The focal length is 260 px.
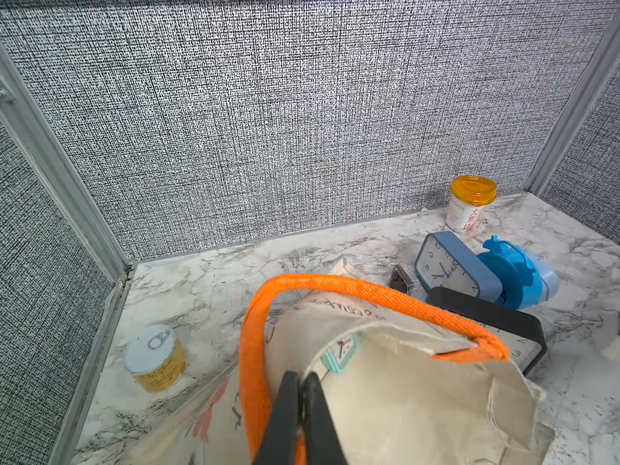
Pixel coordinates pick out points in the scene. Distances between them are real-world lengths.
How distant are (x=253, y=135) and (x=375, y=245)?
0.361 m

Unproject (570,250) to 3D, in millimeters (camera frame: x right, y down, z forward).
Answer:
(581, 37, 616)

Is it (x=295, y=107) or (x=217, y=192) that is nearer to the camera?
(x=295, y=107)

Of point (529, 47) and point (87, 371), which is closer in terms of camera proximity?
point (87, 371)

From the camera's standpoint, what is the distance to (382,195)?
718 millimetres

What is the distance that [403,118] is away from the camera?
61.7 cm

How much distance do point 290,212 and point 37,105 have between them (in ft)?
1.630

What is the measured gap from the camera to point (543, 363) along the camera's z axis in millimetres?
425

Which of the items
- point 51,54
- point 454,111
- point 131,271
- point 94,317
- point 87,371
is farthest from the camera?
point 454,111

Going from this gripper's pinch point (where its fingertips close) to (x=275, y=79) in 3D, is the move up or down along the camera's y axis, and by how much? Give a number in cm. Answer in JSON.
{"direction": "up", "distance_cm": 32.5}

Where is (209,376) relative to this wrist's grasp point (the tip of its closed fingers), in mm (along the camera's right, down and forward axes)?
(-154, 161, 305)

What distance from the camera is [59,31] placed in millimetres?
375

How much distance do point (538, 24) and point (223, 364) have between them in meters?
0.891

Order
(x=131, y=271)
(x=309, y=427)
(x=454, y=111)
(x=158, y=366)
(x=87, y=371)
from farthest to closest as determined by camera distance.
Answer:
(x=454, y=111)
(x=131, y=271)
(x=87, y=371)
(x=158, y=366)
(x=309, y=427)

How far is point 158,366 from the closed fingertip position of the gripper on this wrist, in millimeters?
356

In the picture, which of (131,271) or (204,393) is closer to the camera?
(204,393)

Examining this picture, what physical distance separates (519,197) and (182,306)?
3.009 ft

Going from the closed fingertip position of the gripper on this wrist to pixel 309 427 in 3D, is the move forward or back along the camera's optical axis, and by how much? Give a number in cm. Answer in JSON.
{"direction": "back", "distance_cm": 2.6}

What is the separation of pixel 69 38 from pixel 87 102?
84 millimetres

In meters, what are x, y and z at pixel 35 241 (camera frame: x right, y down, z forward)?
(-0.452, 0.014, 0.402)

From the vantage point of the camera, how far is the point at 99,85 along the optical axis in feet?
1.385

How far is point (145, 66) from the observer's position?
427 millimetres

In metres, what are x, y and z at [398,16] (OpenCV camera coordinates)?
(0.162, -0.375, 0.501)

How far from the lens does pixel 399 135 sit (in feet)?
2.089

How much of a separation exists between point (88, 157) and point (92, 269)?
8.46 inches

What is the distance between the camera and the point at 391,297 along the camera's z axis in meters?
0.176

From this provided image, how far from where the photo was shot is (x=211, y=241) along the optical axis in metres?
0.643
